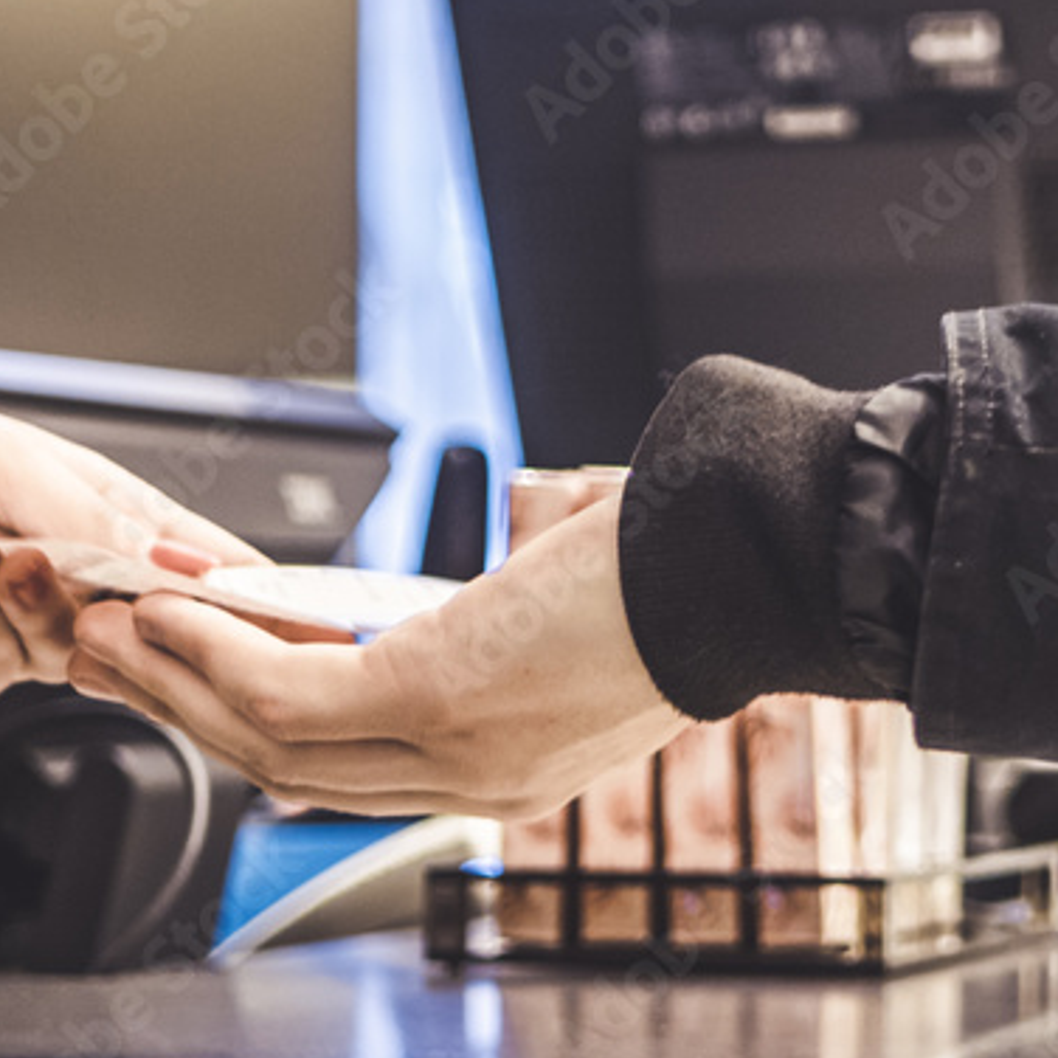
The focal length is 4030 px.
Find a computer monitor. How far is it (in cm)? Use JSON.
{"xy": [856, 102], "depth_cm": 156.1}
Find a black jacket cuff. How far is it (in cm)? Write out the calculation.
Pixel: (741, 541)
Edges: (738, 710), (741, 361)
Apparent span = √((741 − 738)² + (710 − 361)²) = 349 px
Physical span ≈ 8.3 cm
Distance from the camera = focal length × physical span / apparent span = 4030 × 8.3 / 349 = 95.8 cm
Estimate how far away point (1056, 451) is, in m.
0.93
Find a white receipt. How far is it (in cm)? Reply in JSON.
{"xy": [88, 583], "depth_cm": 106.3}
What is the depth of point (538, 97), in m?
1.62
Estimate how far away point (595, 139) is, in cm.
161.1
